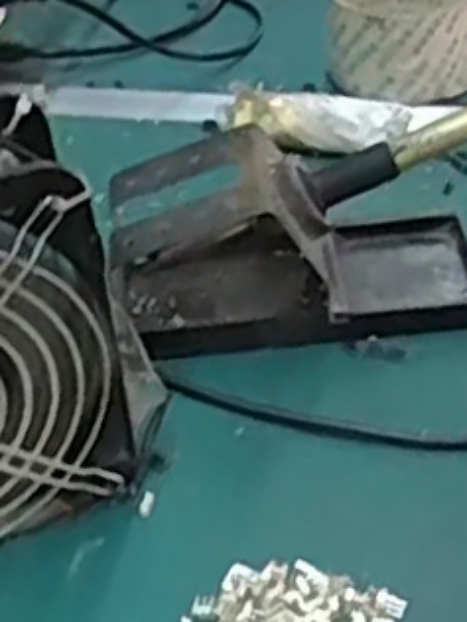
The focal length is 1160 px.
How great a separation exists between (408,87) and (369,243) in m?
0.135

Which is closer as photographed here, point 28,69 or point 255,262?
point 255,262

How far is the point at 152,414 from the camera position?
440 mm

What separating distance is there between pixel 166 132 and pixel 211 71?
67 mm

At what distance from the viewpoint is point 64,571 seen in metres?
0.420

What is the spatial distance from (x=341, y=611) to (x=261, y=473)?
0.242ft

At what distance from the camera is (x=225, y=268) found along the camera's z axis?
1.785 feet

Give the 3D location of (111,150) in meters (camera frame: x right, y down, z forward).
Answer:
(-0.066, -0.088, 0.637)

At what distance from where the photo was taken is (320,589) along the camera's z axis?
398mm

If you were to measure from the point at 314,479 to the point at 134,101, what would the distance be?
0.305 meters

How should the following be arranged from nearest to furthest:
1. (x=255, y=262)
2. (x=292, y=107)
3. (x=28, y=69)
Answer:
(x=255, y=262) → (x=292, y=107) → (x=28, y=69)

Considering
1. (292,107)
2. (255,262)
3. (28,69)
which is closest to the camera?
(255,262)

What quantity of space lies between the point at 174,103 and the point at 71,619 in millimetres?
340

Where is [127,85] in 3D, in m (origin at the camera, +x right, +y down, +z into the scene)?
(-0.062, -0.132, 0.682)

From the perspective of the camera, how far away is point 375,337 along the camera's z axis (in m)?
0.496

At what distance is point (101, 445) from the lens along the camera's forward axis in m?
0.425

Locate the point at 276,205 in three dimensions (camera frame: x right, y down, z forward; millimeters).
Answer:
(18, -42, 464)

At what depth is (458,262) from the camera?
1.724 feet

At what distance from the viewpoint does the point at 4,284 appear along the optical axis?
364mm

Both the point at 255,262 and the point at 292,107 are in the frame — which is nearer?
the point at 255,262

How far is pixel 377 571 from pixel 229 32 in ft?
1.388

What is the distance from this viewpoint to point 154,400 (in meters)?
0.435
